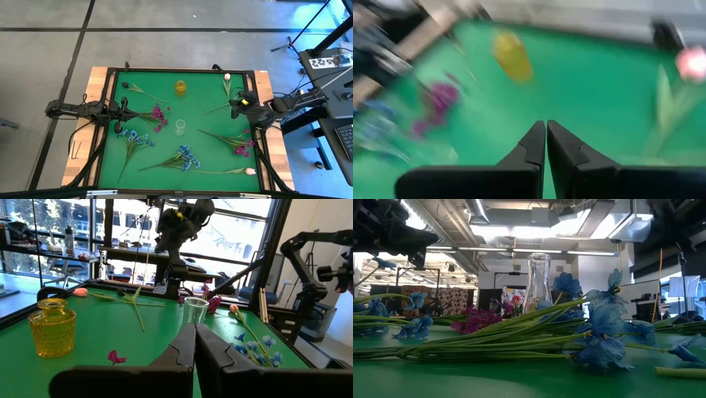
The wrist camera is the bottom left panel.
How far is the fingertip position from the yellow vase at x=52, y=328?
roughly 305 mm
